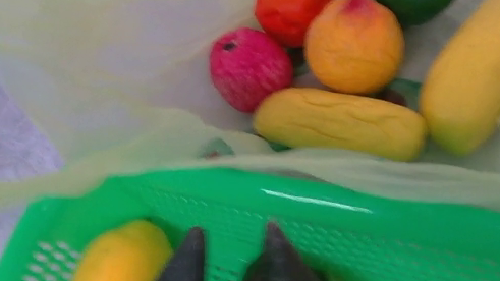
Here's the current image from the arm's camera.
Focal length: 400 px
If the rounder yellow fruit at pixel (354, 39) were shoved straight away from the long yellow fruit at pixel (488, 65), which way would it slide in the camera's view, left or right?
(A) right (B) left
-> B
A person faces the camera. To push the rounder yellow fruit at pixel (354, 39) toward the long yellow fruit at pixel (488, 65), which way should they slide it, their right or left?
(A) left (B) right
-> A
